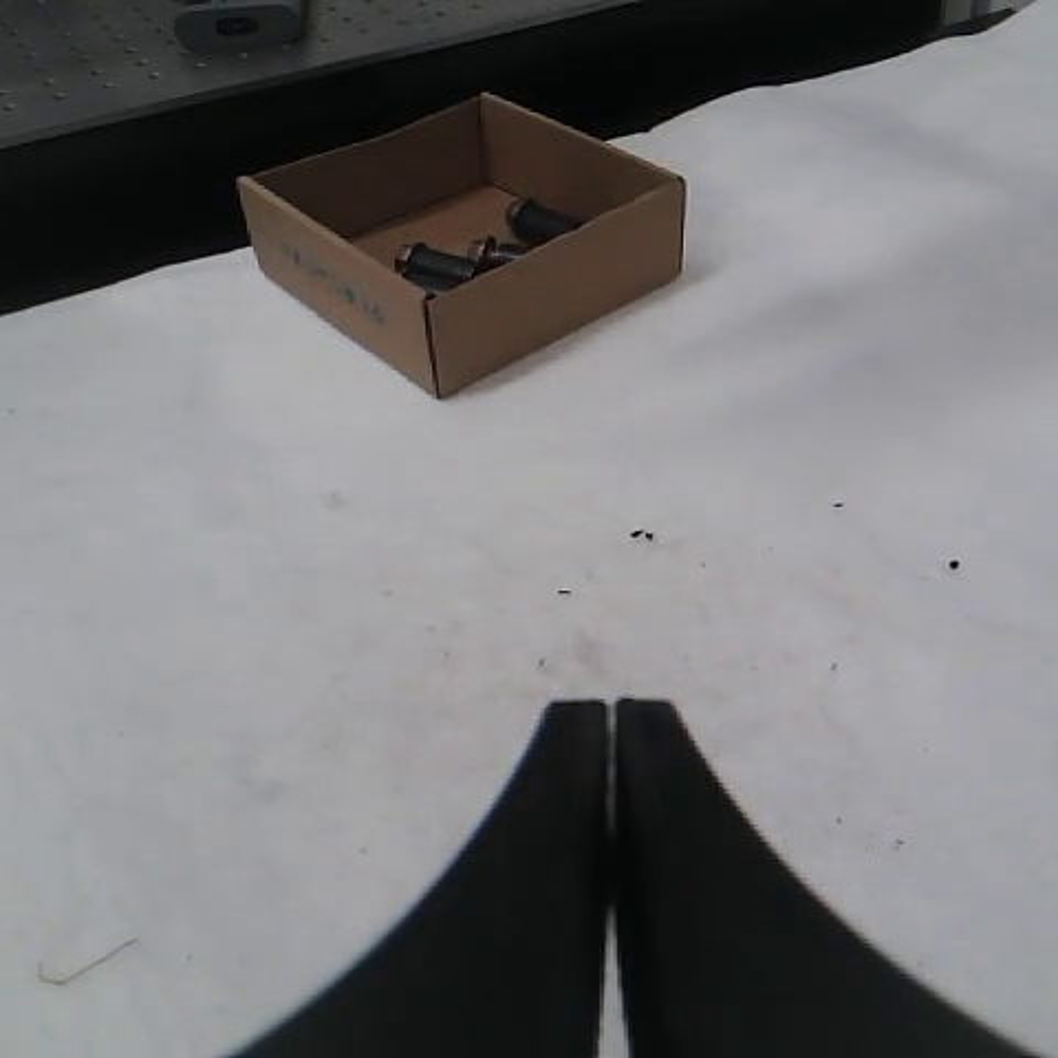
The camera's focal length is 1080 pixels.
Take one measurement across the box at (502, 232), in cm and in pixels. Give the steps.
Real span ≈ 17.9 cm
Endpoints: (302, 301), (671, 174)
Span in the image = √((671 − 302)² + (301 − 174)²) = 390 px
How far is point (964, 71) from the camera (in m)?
0.706
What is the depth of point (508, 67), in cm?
65.0
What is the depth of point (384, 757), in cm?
31.9
